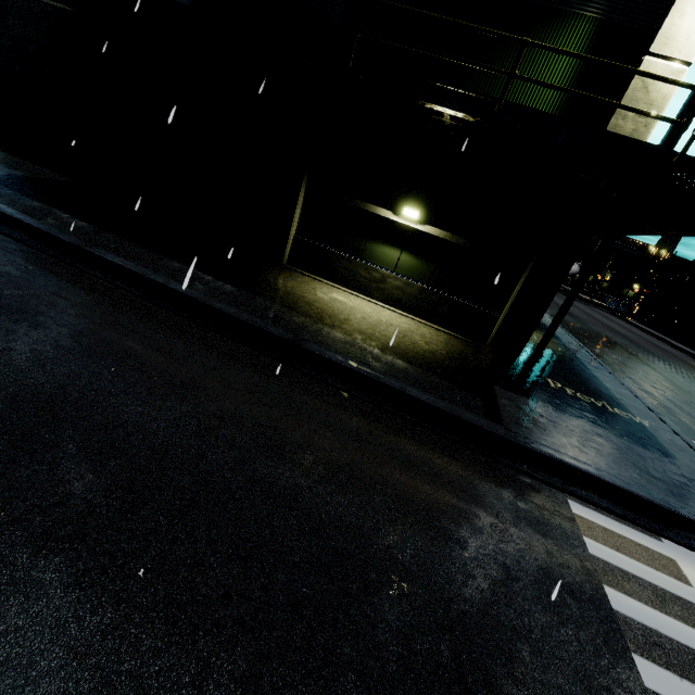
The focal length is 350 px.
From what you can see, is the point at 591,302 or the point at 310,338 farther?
the point at 591,302

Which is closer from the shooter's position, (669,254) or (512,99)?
(512,99)

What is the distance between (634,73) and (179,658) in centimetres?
932

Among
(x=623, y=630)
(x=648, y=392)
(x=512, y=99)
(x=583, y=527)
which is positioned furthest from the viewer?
(x=648, y=392)

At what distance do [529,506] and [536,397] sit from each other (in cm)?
375

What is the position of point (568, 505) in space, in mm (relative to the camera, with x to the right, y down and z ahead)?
(3247, 2321, 5105)

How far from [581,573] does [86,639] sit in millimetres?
4774

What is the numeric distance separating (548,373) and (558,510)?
19.9ft

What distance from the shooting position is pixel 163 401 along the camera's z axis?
4.30 m

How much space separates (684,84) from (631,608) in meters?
7.59

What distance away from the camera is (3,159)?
12.3m

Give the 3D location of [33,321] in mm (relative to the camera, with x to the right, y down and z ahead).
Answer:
(-4400, -357, 4863)

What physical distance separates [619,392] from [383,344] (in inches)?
310

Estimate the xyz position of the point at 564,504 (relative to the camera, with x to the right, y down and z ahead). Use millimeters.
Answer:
(3176, 2300, 5094)

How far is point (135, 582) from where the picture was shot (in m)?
2.54

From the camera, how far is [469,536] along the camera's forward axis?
13.0 feet

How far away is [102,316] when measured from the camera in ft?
18.2

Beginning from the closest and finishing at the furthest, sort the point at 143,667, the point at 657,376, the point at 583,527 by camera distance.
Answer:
the point at 143,667 < the point at 583,527 < the point at 657,376

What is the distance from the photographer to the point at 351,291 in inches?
448

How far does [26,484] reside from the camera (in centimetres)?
290

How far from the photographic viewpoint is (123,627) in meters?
2.30

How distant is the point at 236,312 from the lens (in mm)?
6672
